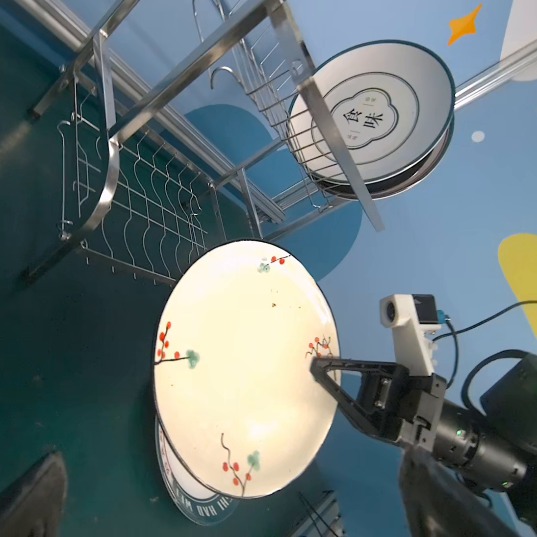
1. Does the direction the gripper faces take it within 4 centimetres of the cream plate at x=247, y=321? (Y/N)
N
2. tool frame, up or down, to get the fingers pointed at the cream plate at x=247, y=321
down
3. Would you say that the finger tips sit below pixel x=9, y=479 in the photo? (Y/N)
N
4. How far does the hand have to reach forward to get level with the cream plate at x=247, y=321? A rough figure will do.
17 centimetres
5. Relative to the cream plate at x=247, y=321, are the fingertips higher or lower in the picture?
lower
